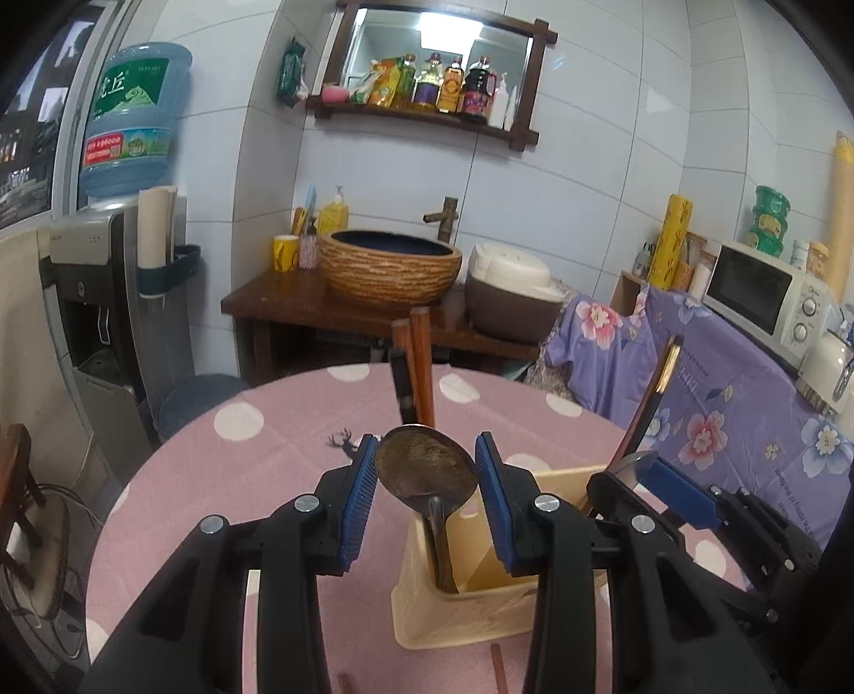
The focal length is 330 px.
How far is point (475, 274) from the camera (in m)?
0.711
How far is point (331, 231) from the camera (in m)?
0.849
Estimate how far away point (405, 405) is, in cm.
13.5
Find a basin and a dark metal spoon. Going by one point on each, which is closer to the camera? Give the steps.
Basin: pixel (366, 266), depth ≈ 69.6 cm
Dark metal spoon: pixel (422, 466), depth ≈ 11.7 cm
Depths: 11.7 < 69.6
Closer: dark metal spoon
